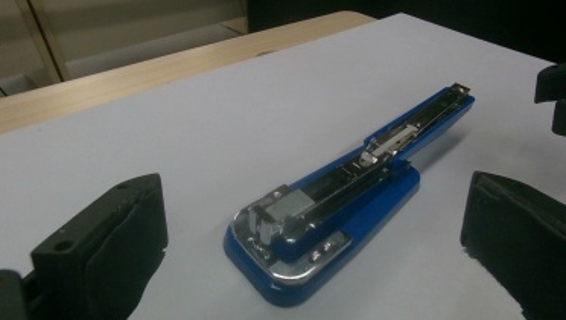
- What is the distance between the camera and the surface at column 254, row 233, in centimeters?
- 15.8 cm, roughly.
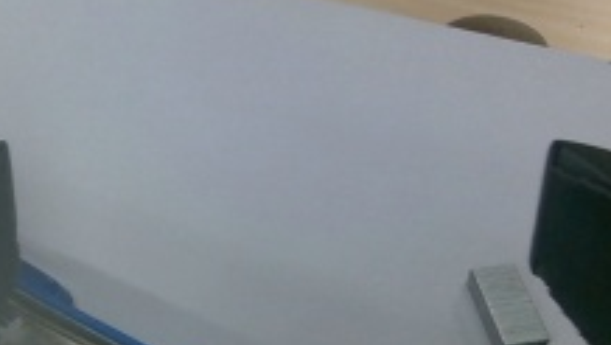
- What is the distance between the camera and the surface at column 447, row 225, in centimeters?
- 20.6 cm, roughly.
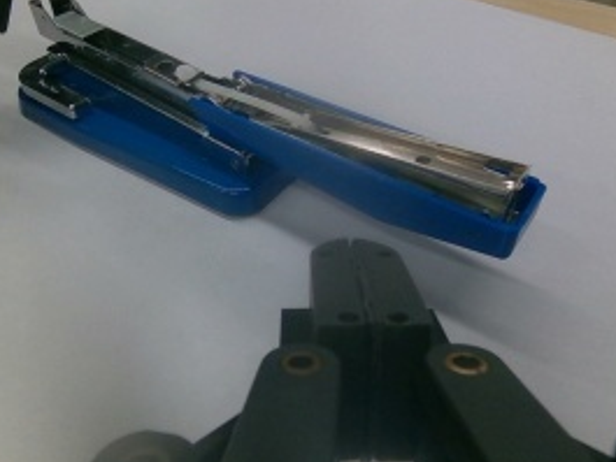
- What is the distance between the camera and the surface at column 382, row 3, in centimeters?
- 30.5 cm, roughly.
